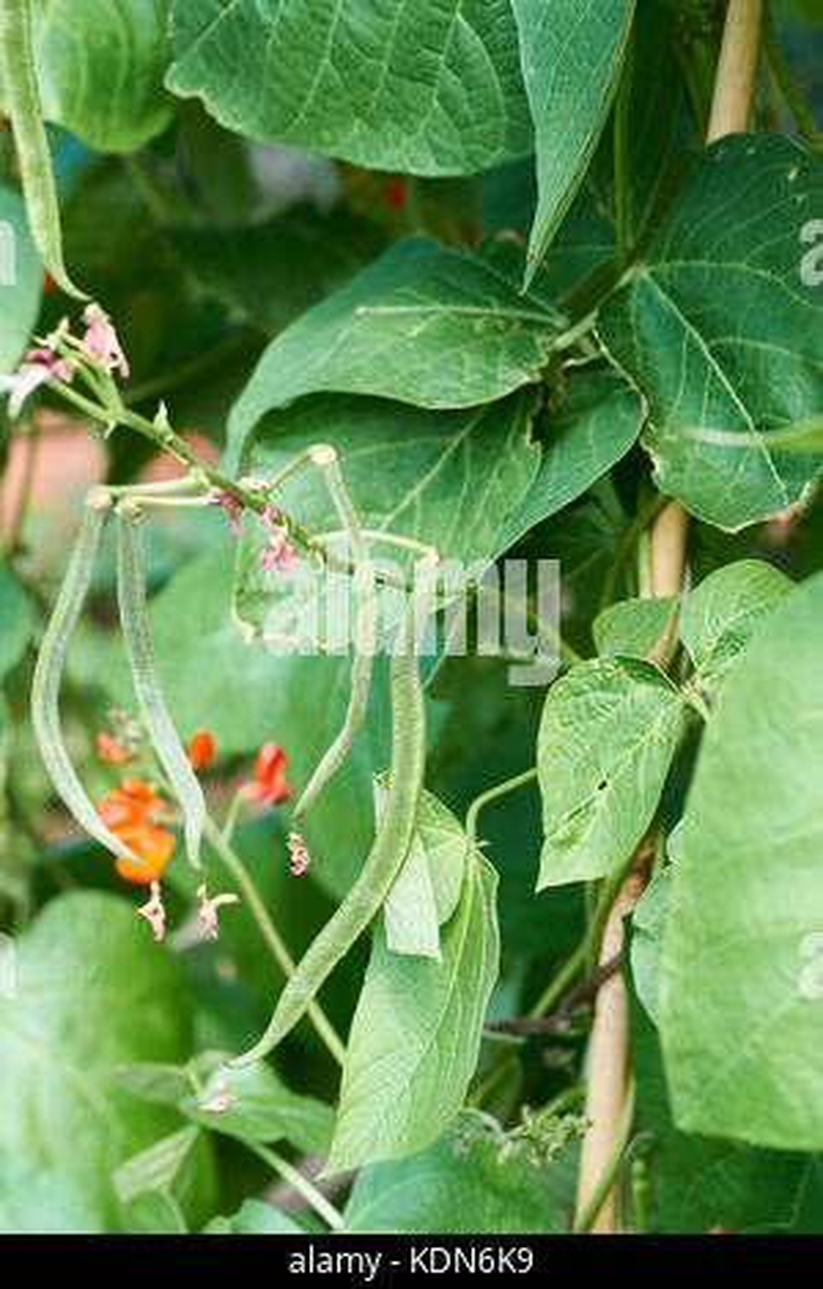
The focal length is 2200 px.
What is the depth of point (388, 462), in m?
0.72
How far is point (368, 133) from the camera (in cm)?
72.0
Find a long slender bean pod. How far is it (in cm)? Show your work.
Pixel: (388, 829)
Edges: (256, 1059), (437, 566)
Size in pixels = sqrt((437 - 256)^2 + (1059 - 566)^2) = 525 px
Real size ≈ 14.4 cm
Distance = focal length * real size / size in pixels = 2200 * 14.4 / 525 = 60.3 cm
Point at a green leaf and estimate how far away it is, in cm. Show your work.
Pixel: (410, 335)
Edges: (234, 407), (547, 300)
Size in pixels = sqrt((547 - 234)^2 + (407 - 300)^2) = 331 px
Real size ≈ 10.9 cm
Distance = focal length * real size / size in pixels = 2200 * 10.9 / 331 = 72.4 cm
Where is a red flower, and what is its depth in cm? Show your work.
Pixel: (138, 829)
Edges: (124, 780), (152, 881)
Size in pixels = sqrt((152 - 124)^2 + (881 - 780)^2) = 105 px
Real size ≈ 3.7 cm
Distance = focal length * real size / size in pixels = 2200 * 3.7 / 105 = 77.5 cm
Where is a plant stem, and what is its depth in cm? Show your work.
Pixel: (270, 933)
Edges: (207, 818), (341, 1062)
Size in pixels = sqrt((341 - 207)^2 + (1062 - 818)^2) = 278 px
Real size ≈ 9.8 cm
Distance = focal length * real size / size in pixels = 2200 * 9.8 / 278 = 77.6 cm
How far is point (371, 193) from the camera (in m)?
1.02
